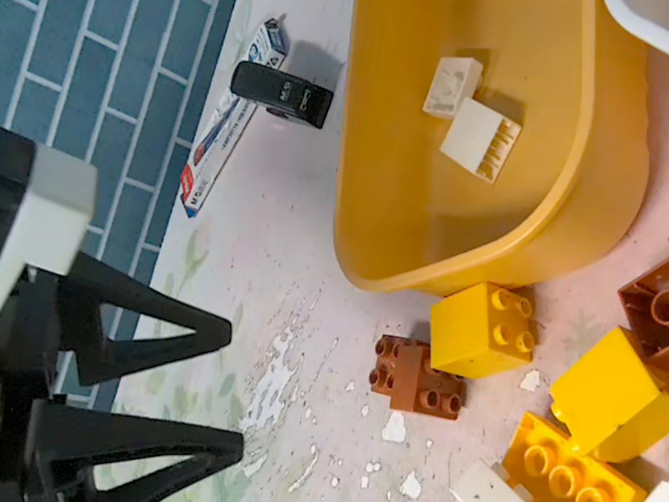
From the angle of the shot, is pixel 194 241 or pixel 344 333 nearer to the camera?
pixel 344 333

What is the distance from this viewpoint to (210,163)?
27.76 inches

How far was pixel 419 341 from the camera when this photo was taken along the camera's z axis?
1.173 ft

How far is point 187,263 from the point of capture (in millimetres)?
714

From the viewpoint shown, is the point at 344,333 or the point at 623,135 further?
the point at 344,333

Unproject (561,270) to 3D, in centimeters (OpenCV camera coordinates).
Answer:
(10.5, 0.9, 29.8)

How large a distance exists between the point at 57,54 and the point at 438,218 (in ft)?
1.797

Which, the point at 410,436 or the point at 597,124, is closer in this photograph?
the point at 597,124

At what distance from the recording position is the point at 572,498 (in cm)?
26.7

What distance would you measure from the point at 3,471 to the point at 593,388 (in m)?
0.216

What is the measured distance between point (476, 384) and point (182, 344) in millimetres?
147

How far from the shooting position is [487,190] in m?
0.369

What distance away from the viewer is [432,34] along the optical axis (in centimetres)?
43.3

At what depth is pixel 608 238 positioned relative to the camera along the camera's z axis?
279mm

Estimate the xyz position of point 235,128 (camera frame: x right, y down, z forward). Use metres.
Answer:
(-0.092, -0.108, 0.688)

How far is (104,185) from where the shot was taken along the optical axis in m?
0.819

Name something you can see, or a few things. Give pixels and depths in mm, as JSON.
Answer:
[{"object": "black stapler", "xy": [280, 94], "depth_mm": 549}]

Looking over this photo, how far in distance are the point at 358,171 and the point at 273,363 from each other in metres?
0.190
